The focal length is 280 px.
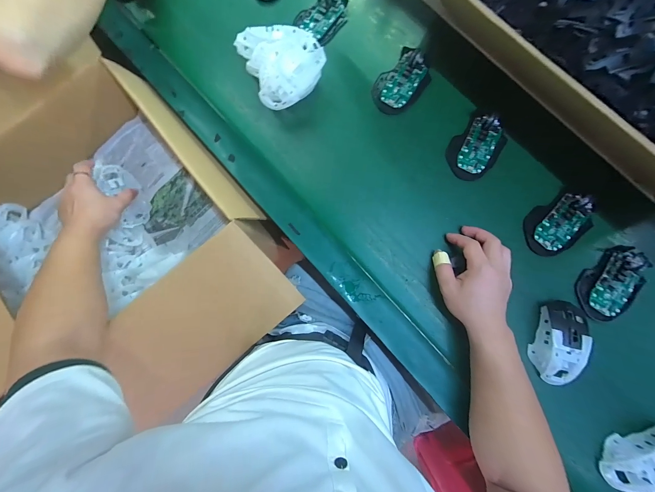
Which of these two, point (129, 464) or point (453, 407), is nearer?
point (129, 464)

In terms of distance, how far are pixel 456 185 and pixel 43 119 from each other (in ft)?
2.31

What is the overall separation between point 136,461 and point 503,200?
524 millimetres

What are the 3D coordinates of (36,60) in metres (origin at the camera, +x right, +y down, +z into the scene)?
(-0.356, -0.227, 0.339)

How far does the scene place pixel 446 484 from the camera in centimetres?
86.0

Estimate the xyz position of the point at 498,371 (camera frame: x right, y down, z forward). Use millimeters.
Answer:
(213, 157, 345)

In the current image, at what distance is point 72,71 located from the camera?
439 millimetres

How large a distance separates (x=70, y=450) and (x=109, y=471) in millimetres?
47

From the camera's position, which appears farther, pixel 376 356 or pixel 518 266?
pixel 376 356

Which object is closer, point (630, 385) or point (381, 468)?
point (381, 468)

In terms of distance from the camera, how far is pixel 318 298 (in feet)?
1.75

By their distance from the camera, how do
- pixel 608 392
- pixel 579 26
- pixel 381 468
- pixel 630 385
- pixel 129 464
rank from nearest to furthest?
pixel 129 464 → pixel 381 468 → pixel 579 26 → pixel 608 392 → pixel 630 385

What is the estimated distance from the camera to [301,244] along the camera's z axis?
451 mm

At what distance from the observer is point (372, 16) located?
48.7 centimetres

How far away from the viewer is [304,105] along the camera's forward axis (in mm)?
483

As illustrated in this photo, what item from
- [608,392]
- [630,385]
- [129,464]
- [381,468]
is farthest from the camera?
[630,385]

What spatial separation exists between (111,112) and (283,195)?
1.202ft

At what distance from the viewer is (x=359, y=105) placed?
0.48 m

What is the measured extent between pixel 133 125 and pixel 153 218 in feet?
0.68

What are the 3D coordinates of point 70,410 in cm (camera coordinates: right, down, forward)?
(-21.4, 13.6, 23.0)

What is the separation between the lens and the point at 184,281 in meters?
0.41

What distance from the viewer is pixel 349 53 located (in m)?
0.47

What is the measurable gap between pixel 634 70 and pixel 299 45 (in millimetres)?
475
